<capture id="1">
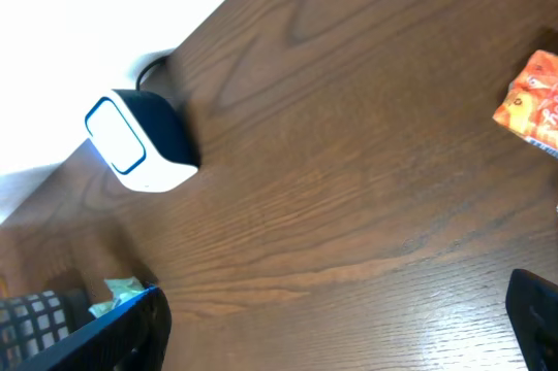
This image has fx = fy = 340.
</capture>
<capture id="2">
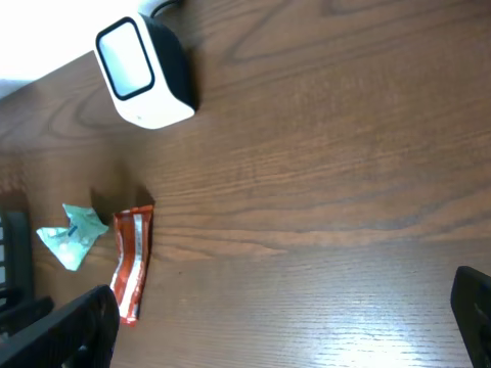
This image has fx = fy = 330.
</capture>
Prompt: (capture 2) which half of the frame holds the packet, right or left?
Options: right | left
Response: left

